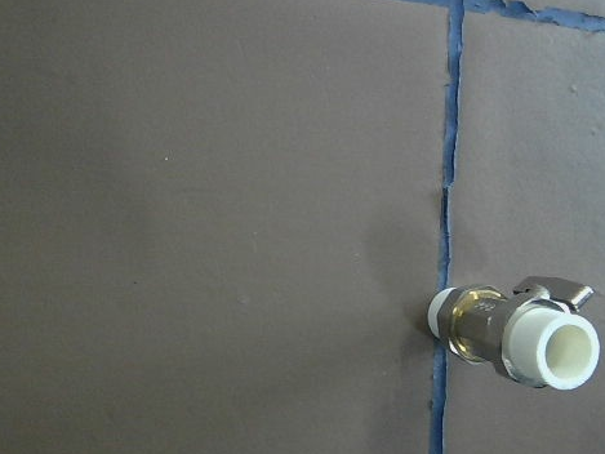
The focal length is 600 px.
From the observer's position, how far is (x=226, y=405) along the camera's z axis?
1.011 feet

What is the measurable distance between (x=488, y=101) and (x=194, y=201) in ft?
0.578

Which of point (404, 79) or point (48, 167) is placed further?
point (404, 79)

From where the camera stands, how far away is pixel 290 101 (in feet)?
1.032

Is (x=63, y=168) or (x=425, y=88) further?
(x=425, y=88)

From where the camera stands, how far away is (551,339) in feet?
0.850

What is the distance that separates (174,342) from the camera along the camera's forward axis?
302mm

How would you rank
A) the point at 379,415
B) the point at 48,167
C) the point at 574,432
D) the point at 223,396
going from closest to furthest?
1. the point at 48,167
2. the point at 223,396
3. the point at 379,415
4. the point at 574,432

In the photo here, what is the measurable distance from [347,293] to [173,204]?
0.103m

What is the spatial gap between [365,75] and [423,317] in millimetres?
138

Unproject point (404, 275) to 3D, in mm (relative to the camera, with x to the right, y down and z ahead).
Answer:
(57, 27, 332)

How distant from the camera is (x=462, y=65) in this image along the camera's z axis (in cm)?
33.9

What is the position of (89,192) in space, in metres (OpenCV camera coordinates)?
(-0.101, -0.016, 0.291)

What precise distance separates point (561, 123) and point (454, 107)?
72 mm

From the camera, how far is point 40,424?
0.287 metres

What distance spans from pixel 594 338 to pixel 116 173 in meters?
0.230

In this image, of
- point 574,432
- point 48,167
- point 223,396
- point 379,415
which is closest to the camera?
point 48,167

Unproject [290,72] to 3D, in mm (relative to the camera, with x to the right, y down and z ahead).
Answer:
(-6, -80, 314)

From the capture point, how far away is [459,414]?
1.122ft

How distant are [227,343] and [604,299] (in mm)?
235

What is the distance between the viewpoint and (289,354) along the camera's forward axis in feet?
1.038

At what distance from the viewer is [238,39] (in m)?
0.308

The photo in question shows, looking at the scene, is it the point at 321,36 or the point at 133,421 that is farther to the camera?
the point at 321,36
